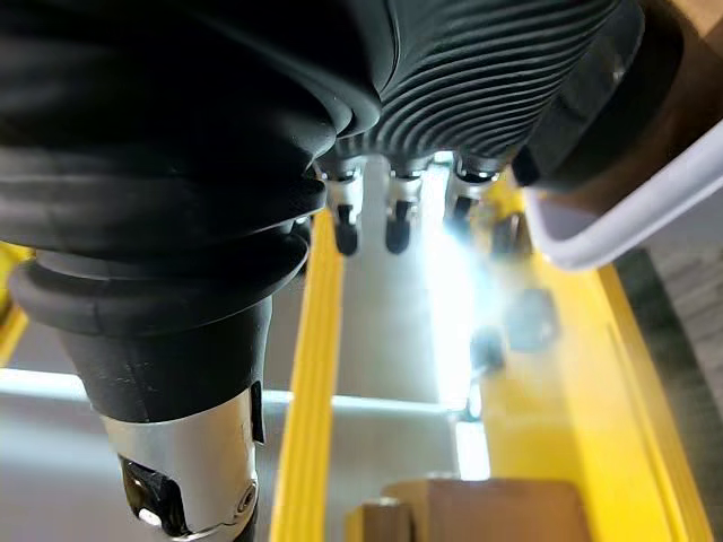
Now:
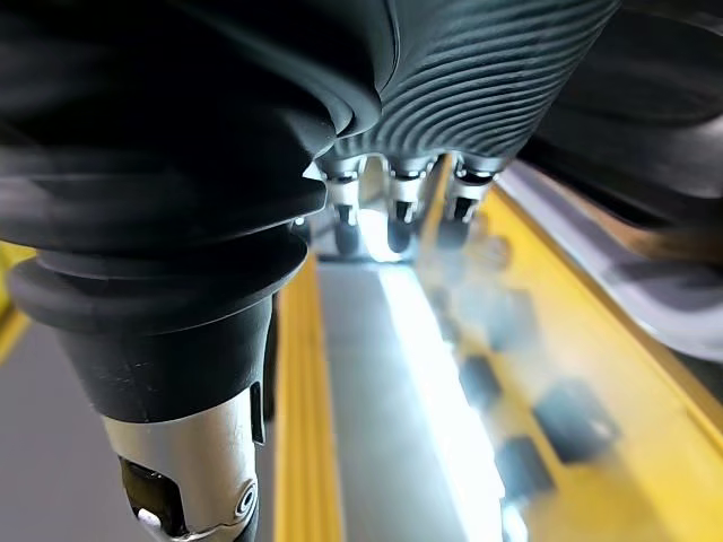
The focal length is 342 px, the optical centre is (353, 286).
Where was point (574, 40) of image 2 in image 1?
on the gripper
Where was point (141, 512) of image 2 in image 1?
on the gripper
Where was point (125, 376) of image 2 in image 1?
on the gripper
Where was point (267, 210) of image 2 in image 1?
on the gripper
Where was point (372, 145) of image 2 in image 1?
on the gripper
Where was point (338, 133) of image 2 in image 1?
on the gripper
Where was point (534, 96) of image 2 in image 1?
on the gripper
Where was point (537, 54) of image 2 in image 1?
on the gripper
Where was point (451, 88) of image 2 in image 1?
on the gripper
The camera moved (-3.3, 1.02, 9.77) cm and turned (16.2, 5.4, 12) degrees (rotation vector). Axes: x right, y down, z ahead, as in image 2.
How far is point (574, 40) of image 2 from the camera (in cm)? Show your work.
In image 1: it moves with the camera, so can't triangulate
Depth by eye: about 7.0 cm
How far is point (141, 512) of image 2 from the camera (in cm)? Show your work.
In image 1: it moves with the camera, so can't triangulate
Depth by eye: about 9.1 cm
